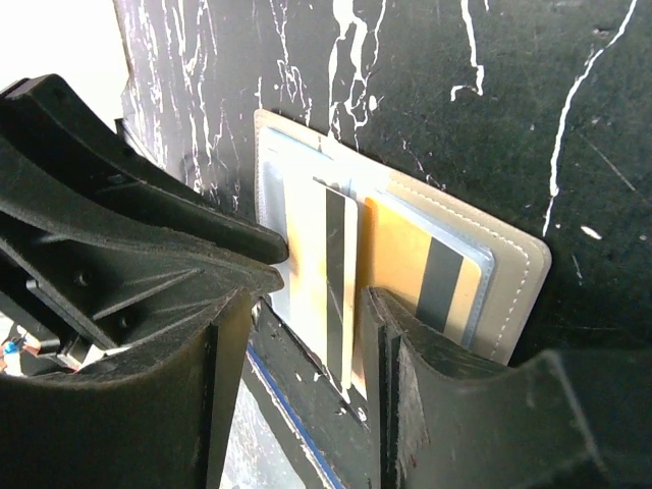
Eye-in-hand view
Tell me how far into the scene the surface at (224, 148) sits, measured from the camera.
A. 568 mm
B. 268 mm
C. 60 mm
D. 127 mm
B
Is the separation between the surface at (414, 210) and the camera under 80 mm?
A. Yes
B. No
B
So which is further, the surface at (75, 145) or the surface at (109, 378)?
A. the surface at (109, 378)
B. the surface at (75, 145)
B
